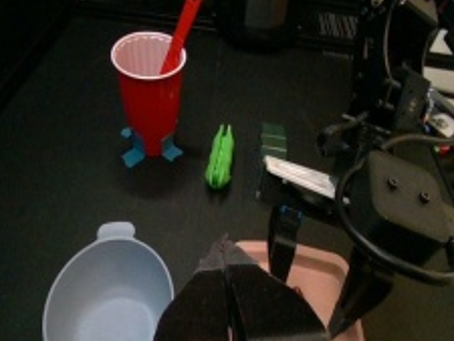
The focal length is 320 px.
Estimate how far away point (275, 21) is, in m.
0.709
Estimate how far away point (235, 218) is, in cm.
43.0
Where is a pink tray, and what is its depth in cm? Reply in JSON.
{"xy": [321, 275], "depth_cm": 39.0}
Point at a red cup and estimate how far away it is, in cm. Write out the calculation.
Position in the image: (150, 99)
Edges: (122, 93), (178, 93)
Size in the image = 178 - 122 = 56 px
Physical size ~ 7.8 cm
Distance = focal length * physical size / size in the image = 320 * 7.8 / 56 = 44.6 cm
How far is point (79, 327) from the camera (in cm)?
32.2
